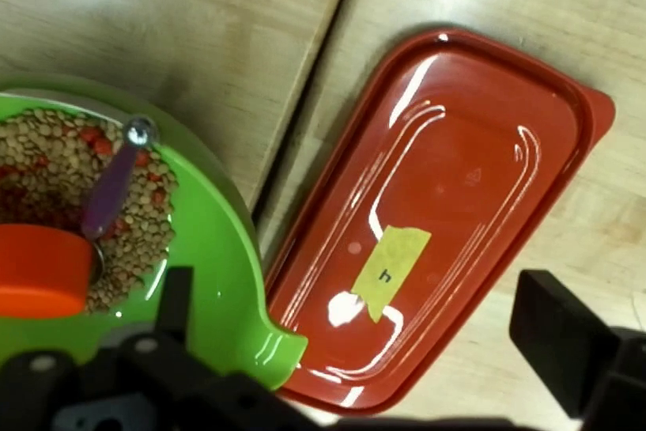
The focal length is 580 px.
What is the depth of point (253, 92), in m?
0.287
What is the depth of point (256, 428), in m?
0.086
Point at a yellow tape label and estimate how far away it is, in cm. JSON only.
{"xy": [397, 262], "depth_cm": 32.8}
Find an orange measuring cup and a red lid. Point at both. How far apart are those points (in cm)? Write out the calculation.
Orange measuring cup: pixel (25, 270), depth ≈ 27.7 cm
Red lid: pixel (455, 152), depth ≈ 29.3 cm
Gap in the image plane ≈ 21.8 cm
Depth gap = 29.3 − 27.7 = 1.6 cm
Distance = √(gap in the image plane² + depth gap²) = √(21.8² + 1.6²) = 21.9 cm
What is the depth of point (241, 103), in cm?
29.0
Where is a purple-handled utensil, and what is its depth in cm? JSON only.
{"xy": [111, 190], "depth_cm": 25.1}
